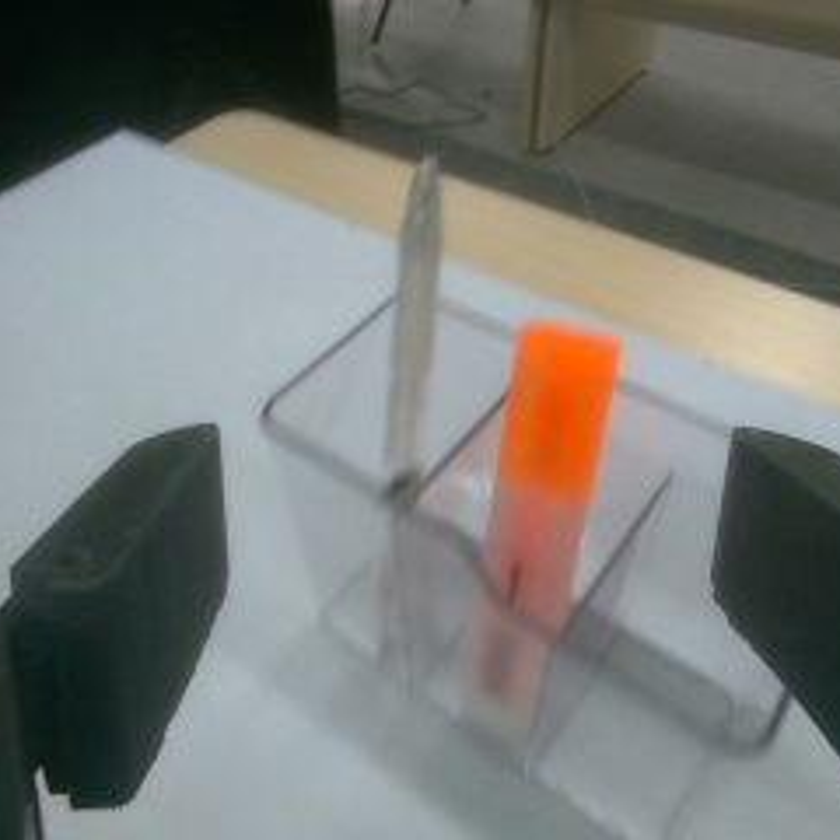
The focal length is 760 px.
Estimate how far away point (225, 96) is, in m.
1.138
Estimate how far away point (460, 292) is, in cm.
37.2
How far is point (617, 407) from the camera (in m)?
0.189
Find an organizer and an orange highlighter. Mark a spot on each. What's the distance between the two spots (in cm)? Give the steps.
Organizer: at (642, 698), depth ≈ 15.0 cm
Orange highlighter: at (544, 488), depth ≈ 18.9 cm
Difference across the image ≈ 4.0 cm
Depth difference = 18.9 − 15.0 = 3.9 cm
Total distance = √(difference across the image² + depth difference²) = √(4.0² + 3.9²) = 5.6 cm
